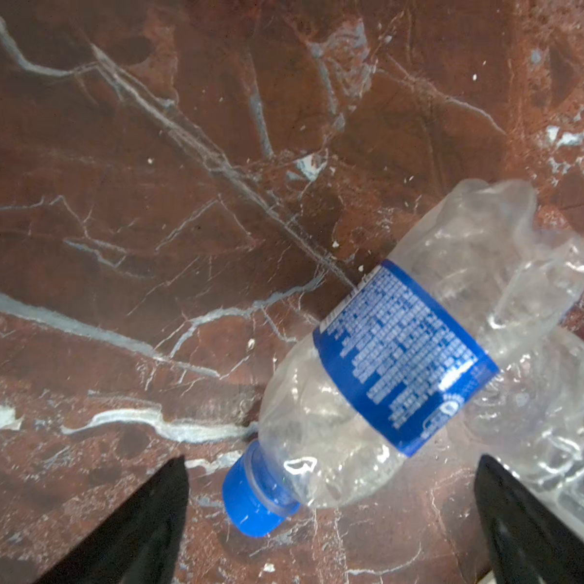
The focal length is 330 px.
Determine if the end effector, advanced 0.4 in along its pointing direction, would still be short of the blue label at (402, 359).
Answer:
yes
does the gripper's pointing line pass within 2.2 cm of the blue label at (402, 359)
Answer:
no
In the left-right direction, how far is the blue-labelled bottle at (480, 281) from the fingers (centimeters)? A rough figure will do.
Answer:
5 cm to the right
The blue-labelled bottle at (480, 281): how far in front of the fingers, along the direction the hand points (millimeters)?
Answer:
approximately 27 mm
